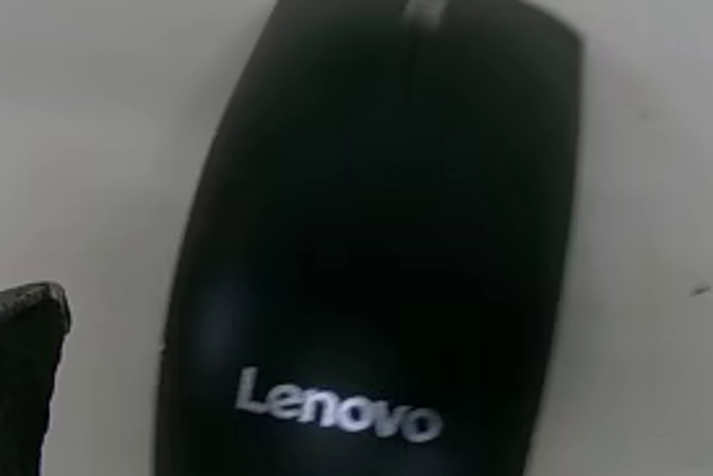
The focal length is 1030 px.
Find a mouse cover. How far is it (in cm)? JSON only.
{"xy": [373, 336], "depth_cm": 13.1}
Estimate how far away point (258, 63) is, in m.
0.167
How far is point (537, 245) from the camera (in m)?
0.142
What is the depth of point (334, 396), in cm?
12.8
